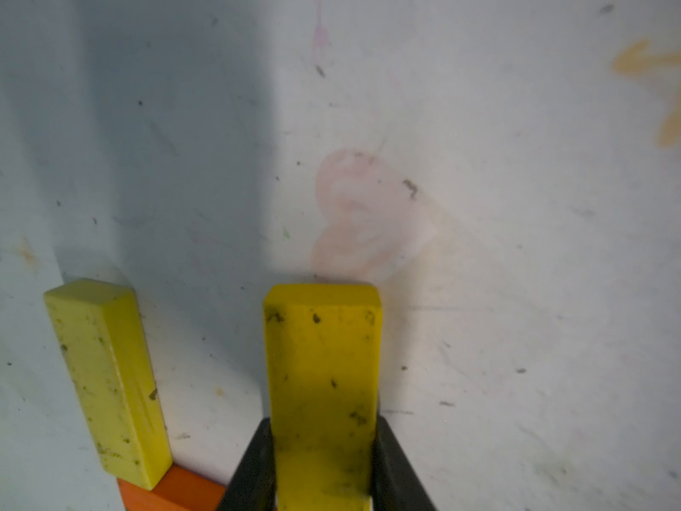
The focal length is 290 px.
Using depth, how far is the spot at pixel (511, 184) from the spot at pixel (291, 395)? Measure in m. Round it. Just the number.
0.07

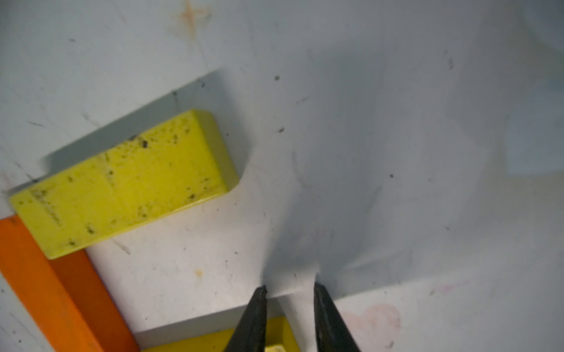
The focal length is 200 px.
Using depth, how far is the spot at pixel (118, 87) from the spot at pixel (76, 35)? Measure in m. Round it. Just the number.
0.02

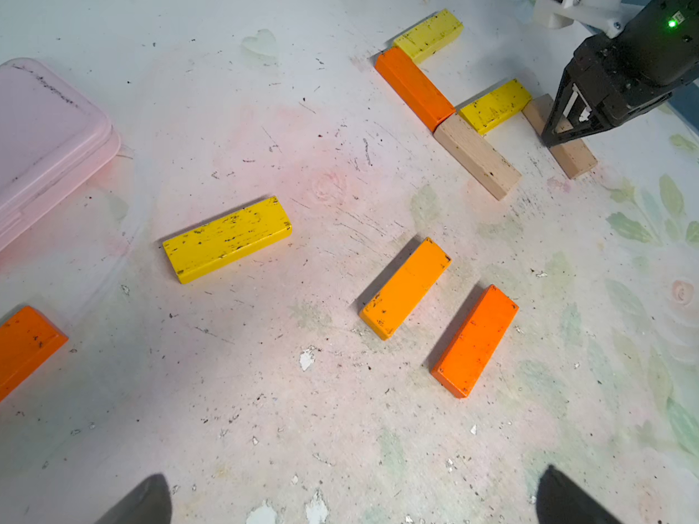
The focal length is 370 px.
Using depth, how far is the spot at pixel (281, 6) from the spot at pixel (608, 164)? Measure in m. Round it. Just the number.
0.38

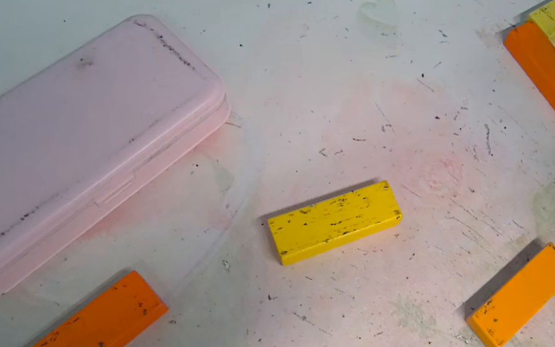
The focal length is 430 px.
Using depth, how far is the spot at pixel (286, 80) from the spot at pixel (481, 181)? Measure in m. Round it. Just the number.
0.17

